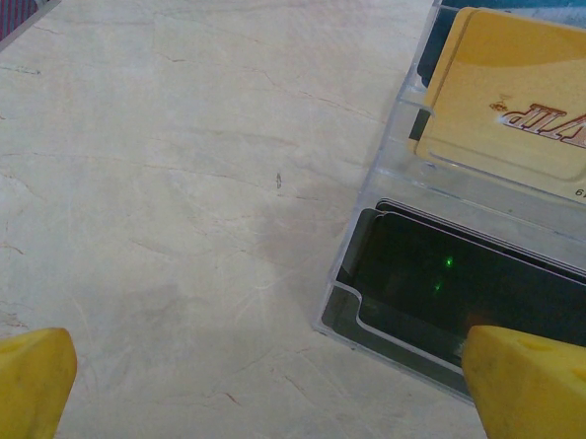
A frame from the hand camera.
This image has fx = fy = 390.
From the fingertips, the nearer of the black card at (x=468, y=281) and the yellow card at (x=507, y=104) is the black card.
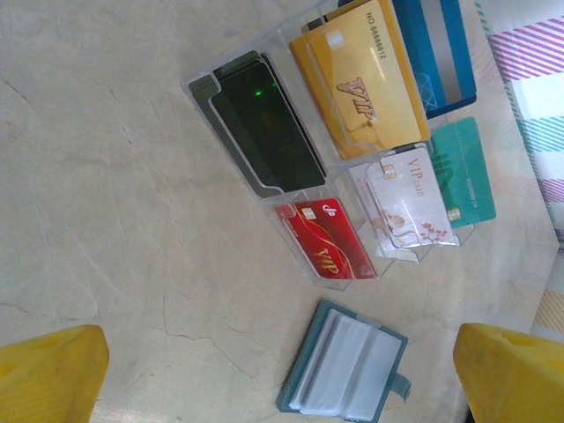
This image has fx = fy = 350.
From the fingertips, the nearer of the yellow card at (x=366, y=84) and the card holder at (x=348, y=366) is the yellow card.
